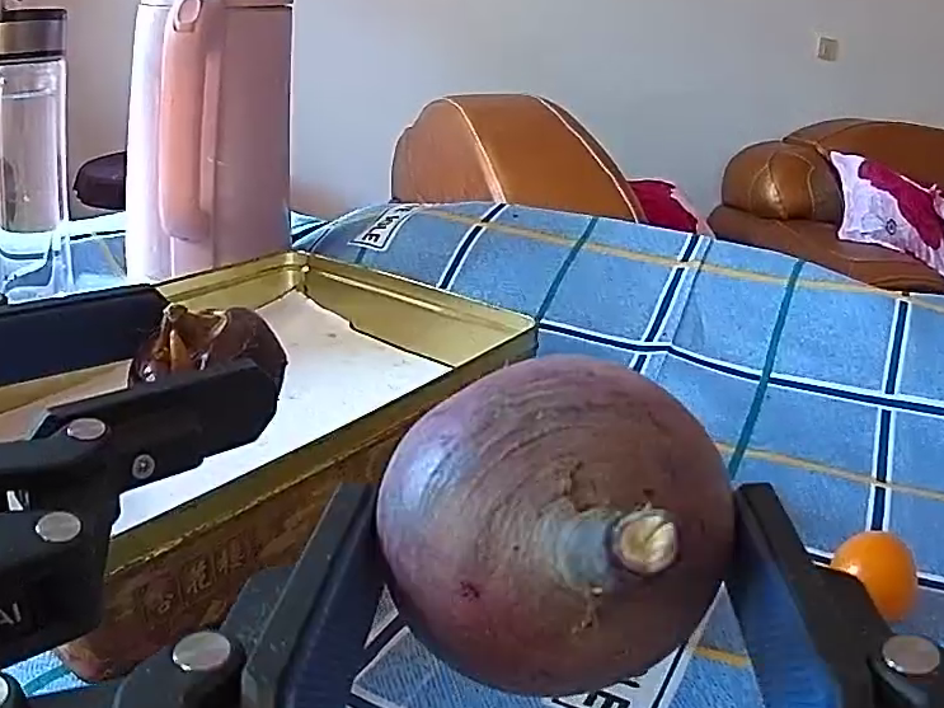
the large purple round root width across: 4.7 centimetres
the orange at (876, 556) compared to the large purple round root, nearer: the large purple round root
